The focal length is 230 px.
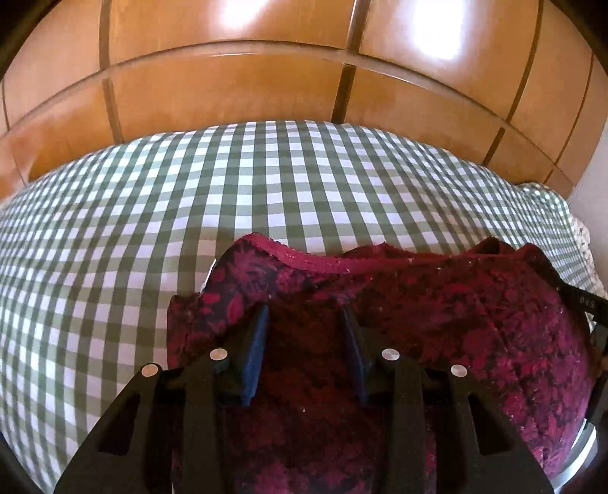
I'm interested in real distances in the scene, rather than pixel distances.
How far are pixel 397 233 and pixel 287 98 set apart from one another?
0.792 ft

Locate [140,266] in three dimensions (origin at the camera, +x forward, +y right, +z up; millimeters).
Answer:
(151, -129, -10)

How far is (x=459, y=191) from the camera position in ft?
0.926

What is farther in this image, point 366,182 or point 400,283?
point 366,182

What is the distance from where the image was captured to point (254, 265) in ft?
0.406

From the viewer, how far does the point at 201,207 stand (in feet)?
0.645

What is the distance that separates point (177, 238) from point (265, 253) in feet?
0.315

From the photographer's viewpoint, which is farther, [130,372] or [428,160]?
[428,160]

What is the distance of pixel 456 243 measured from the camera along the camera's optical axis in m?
0.210

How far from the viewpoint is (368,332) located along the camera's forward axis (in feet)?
0.311

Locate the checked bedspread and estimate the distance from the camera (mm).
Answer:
(190, 213), 191 mm

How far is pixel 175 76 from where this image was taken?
0.211 metres

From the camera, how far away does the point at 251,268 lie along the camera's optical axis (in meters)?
0.123

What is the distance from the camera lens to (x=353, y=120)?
32.1 centimetres

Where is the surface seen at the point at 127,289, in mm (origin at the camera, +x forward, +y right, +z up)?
(137, -132, -27)

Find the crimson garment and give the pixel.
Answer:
[437,323]

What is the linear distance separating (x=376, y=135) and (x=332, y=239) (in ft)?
0.746

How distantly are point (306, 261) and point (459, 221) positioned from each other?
0.709 ft
